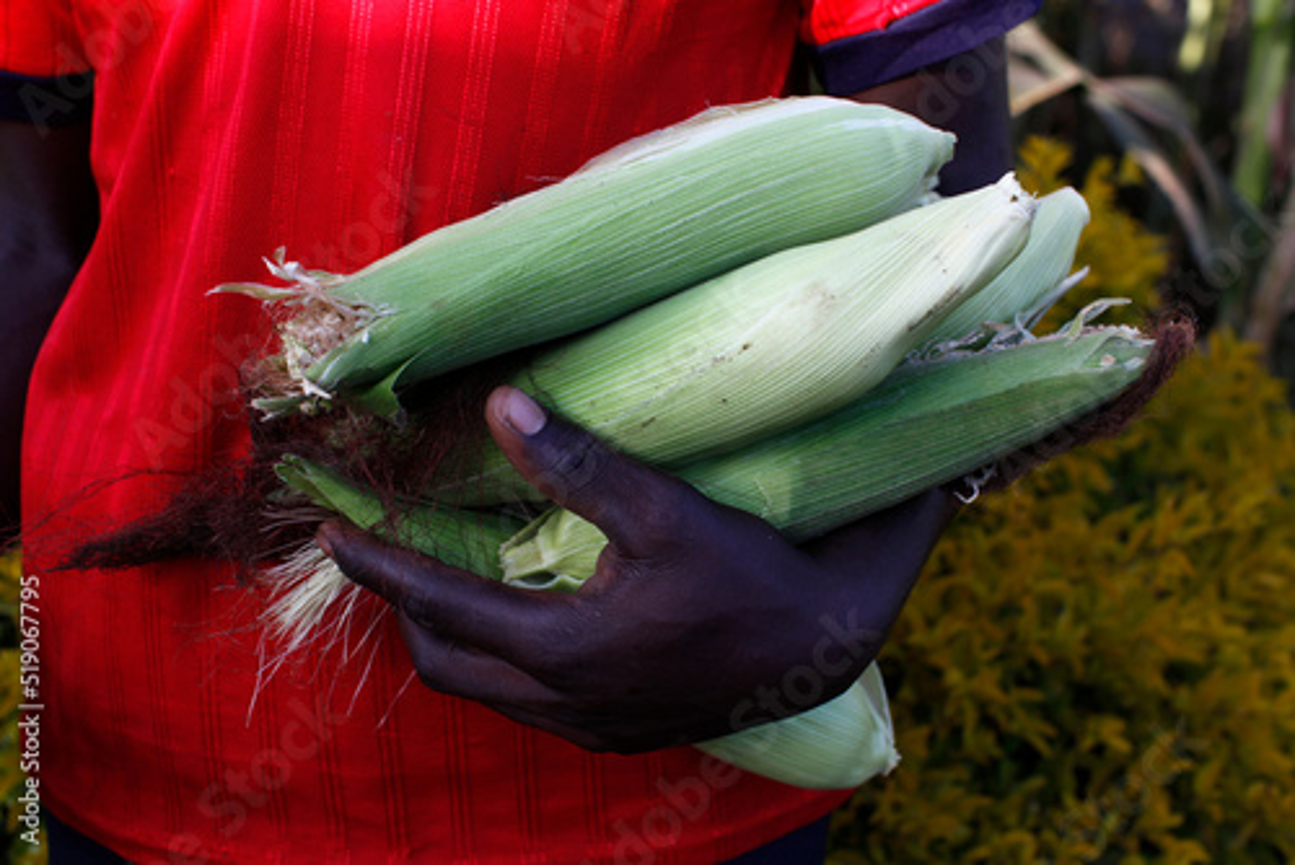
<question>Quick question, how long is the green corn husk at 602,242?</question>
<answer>About 22.0 cm.</answer>
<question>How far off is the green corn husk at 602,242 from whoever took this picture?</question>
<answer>About 52.1 cm.</answer>
